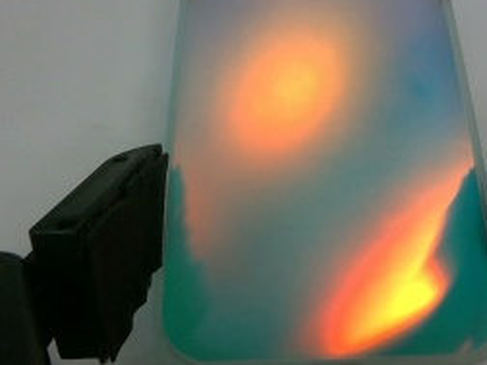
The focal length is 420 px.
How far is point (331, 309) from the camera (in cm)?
7.8
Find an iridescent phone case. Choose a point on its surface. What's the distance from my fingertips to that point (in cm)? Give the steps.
Where the fingertips would meet: pixel (322, 186), depth ~ 11.4 cm
Iridescent phone case: pixel (329, 279), depth ~ 8.0 cm
Ahead = object depth - fingertip depth = 8.0 - 11.4 = -3.4 cm
Right of the fingertips ~ -0.1 cm
Down from the fingertips ~ 1.6 cm
Distance = sqrt(ahead**2 + right**2 + down**2) = sqrt((-3.4)**2 + (-0.1)**2 + 1.6**2) = 3.8 cm
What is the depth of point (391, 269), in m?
0.08
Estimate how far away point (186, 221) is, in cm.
8.5
